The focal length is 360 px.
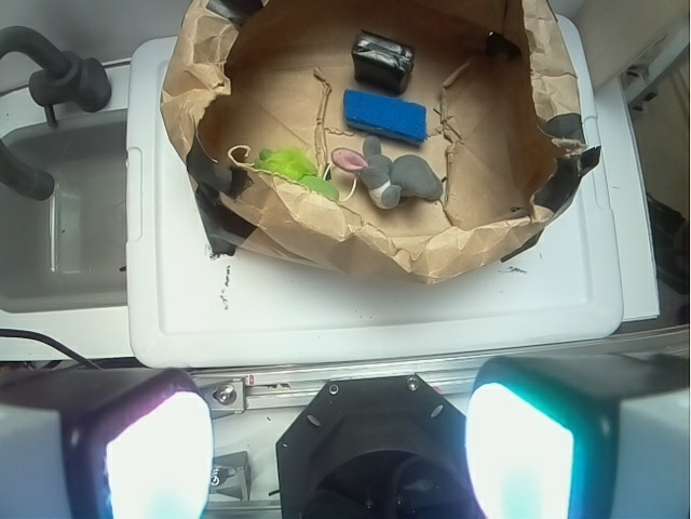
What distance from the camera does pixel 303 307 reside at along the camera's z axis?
29.0 cm

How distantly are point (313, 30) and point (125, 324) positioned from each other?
0.296 meters

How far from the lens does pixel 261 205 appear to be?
7.50 inches

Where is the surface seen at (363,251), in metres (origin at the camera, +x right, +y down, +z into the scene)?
(0.018, -0.007, 0.181)

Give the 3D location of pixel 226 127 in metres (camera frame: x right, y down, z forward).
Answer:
(-0.087, -0.117, 0.299)

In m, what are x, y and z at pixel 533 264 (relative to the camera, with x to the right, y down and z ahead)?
(0.169, 0.000, 0.287)

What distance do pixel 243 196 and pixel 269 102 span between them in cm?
14.5

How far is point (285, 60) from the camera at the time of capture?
0.301 metres

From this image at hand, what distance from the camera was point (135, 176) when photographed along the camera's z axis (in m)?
0.304

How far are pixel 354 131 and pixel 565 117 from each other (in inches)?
6.22

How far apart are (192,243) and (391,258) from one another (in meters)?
0.190

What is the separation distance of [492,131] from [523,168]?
0.135 ft

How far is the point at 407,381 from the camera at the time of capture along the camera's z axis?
260 millimetres

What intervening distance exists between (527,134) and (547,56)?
0.085 m

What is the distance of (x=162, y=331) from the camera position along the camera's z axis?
29.2 centimetres

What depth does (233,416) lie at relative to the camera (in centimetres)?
28.6

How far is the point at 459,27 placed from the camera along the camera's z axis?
26.8 centimetres

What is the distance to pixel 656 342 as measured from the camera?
0.278 metres
